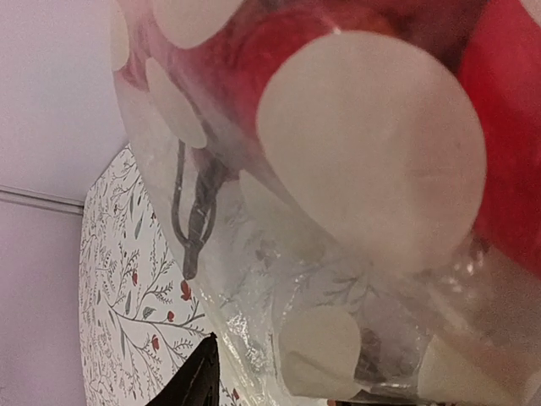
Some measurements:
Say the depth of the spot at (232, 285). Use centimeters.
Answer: 15.0
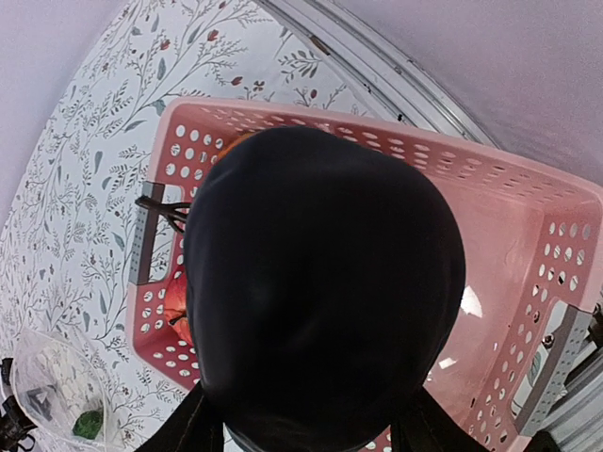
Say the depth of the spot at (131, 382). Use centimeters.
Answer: 34.3
